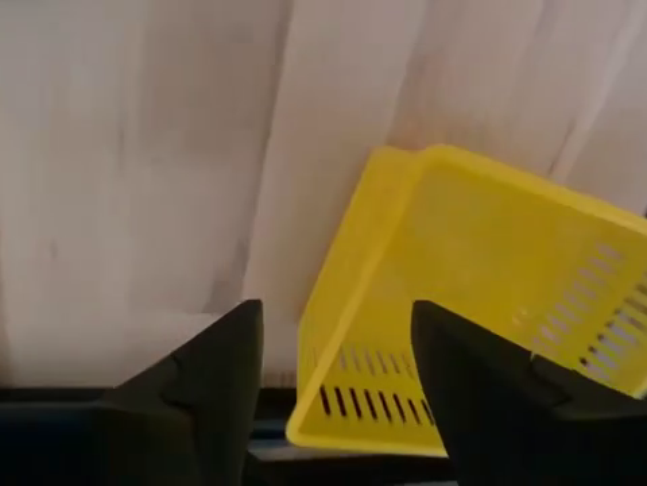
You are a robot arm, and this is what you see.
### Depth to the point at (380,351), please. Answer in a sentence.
In this image, the depth of the point at (380,351) is roughly 20.7 cm.

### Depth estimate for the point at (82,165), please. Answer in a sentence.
The point at (82,165) sits 14.3 cm from the camera.

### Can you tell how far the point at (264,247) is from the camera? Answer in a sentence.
From where the picture was taken, the point at (264,247) is about 17.5 cm away.

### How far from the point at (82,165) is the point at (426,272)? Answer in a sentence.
The distance separating the point at (426,272) and the point at (82,165) is roughly 14.2 cm.

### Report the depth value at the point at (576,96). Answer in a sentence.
In camera coordinates, the point at (576,96) has a depth of 17.4 cm.

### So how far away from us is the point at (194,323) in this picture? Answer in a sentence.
The point at (194,323) lies at roughly 18.5 cm from the camera.

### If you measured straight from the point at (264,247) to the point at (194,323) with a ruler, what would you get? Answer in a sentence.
The point at (194,323) lies at a distance from the point at (264,247) of about 4.7 cm.

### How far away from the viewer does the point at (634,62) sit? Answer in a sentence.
The point at (634,62) lies at roughly 17.3 cm from the camera.

